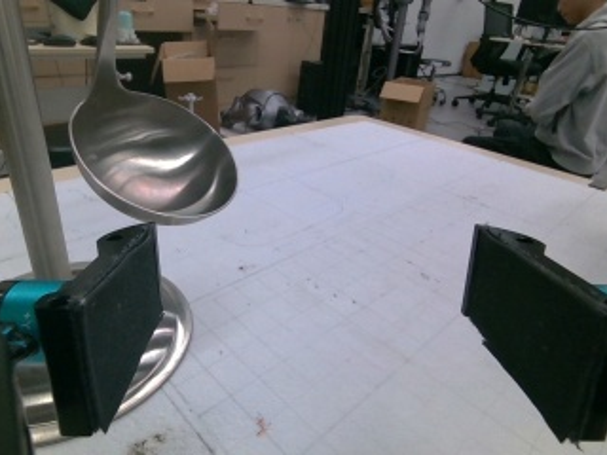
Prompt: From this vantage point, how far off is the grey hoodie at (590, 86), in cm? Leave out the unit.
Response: 167

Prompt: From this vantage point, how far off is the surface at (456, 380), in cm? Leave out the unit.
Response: 24

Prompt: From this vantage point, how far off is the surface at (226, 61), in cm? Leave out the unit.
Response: 289

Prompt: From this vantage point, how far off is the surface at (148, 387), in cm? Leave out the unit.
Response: 21

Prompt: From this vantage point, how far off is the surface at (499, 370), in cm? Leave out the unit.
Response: 26

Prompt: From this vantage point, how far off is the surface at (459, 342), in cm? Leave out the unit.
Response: 27

